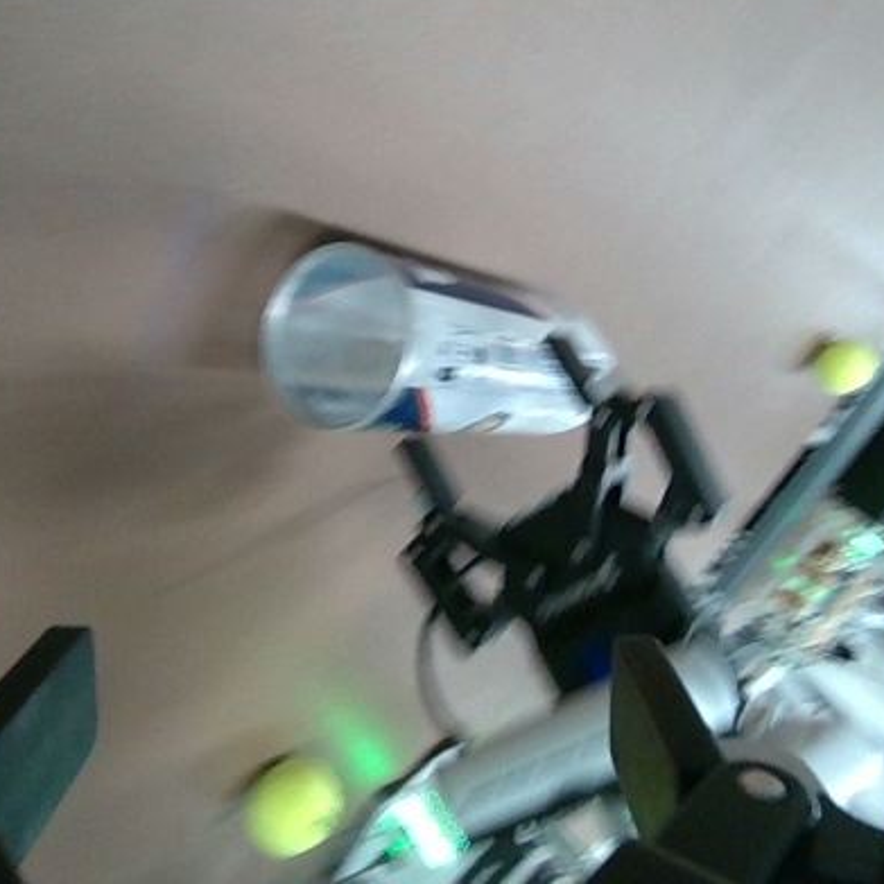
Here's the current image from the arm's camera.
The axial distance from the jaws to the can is 19.6cm.
